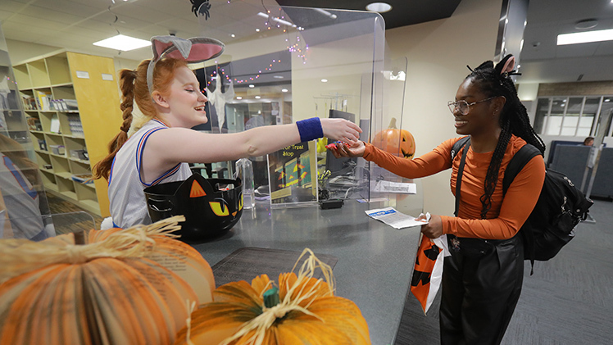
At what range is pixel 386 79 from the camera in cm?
178

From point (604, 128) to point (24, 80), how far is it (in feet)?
27.1

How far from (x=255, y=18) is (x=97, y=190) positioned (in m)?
3.88

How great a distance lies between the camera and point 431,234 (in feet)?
3.44

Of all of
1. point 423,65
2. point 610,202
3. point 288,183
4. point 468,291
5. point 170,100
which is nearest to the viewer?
point 170,100

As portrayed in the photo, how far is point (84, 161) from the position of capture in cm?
386

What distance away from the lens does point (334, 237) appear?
103cm

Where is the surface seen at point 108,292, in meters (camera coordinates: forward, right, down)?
(0.23, -0.18, 0.11)

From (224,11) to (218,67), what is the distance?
287mm

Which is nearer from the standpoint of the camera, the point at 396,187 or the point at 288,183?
the point at 288,183

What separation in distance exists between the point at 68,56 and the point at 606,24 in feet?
22.4

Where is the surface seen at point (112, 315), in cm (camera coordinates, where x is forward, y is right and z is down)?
(23, -18, 13)

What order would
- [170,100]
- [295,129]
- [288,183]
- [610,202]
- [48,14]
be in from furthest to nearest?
[610,202] > [48,14] > [288,183] > [170,100] > [295,129]

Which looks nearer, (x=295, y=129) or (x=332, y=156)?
(x=295, y=129)

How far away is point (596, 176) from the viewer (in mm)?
4914

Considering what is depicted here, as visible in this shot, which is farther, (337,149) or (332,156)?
(332,156)

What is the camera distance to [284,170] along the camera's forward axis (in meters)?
1.41

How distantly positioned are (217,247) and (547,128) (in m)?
12.6

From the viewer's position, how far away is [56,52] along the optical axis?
129 inches

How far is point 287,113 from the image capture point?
4.98 feet

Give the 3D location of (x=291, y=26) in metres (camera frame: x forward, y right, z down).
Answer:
(1.46, -0.09, -0.84)

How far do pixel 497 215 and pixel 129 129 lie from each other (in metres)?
1.45

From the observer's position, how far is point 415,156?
3246mm
